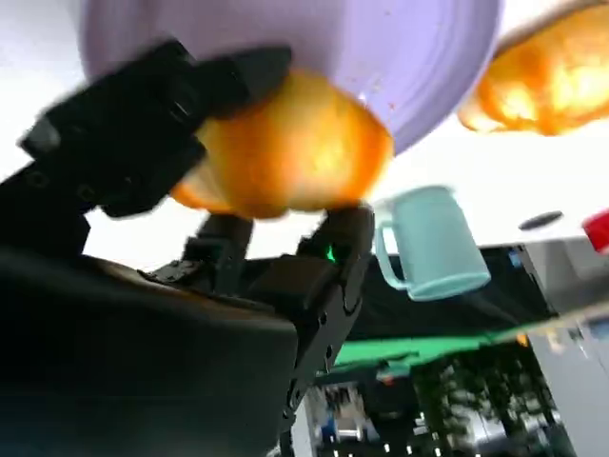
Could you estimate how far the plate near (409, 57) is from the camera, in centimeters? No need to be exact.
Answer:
~21cm
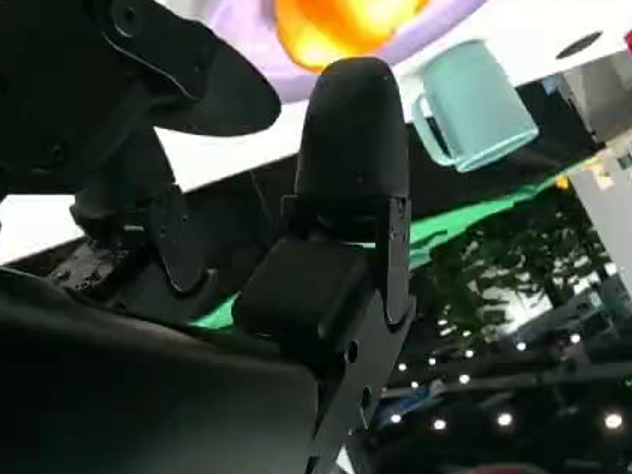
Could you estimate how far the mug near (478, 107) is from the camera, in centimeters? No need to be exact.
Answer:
~49cm
